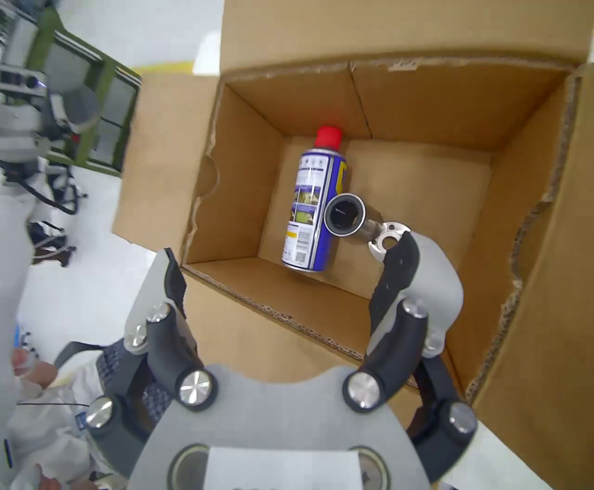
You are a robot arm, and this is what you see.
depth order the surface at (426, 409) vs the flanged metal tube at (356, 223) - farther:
flanged metal tube at (356, 223)
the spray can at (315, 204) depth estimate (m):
0.28
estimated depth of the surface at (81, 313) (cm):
198
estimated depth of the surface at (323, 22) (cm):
18
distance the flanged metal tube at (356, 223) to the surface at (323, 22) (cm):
19
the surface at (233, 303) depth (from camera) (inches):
9
